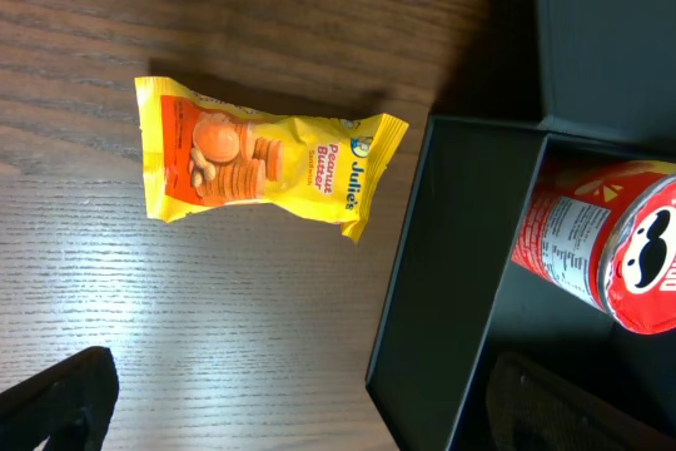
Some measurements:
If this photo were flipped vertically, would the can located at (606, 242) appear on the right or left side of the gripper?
Right
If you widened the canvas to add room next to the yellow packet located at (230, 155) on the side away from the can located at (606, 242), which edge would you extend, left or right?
Left
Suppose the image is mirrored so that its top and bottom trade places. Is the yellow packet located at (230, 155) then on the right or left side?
Left
